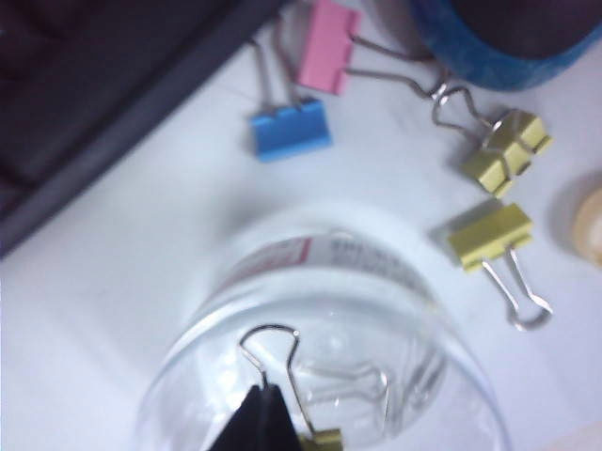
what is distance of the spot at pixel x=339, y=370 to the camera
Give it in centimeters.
17cm
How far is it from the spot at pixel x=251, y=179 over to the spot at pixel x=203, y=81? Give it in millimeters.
37mm
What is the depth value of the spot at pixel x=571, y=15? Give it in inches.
4in
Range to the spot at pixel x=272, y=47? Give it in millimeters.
139mm
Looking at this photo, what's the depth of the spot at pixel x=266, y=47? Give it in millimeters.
139mm
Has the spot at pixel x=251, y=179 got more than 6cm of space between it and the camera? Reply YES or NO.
YES
